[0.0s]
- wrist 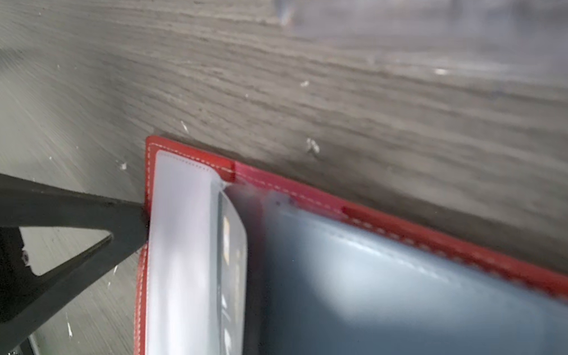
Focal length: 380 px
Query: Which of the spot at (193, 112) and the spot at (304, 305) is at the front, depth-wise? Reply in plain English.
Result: Of the spot at (193, 112) and the spot at (304, 305), the lower depth value goes to the spot at (304, 305).
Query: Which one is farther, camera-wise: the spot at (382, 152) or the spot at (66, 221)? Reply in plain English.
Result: Looking at the spot at (382, 152) and the spot at (66, 221), the one further back is the spot at (66, 221).
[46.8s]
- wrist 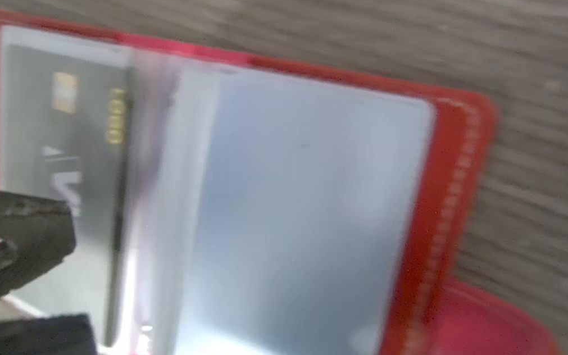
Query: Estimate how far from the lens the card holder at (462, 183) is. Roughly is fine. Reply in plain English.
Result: The card holder at (462, 183) sits 9 centimeters from the camera.
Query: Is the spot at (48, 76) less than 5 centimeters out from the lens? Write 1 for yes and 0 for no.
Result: 0
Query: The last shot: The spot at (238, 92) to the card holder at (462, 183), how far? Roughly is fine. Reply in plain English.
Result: The Euclidean distance from the spot at (238, 92) to the card holder at (462, 183) measures 6 centimeters.
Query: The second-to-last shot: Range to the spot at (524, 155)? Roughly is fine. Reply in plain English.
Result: By my estimate, the spot at (524, 155) is 7 centimeters from the camera.
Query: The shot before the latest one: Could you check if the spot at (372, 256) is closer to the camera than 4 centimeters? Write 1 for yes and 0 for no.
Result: 0
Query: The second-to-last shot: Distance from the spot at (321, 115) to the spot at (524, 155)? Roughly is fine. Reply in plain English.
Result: The straight-line distance between the spot at (524, 155) and the spot at (321, 115) is 4 centimeters.
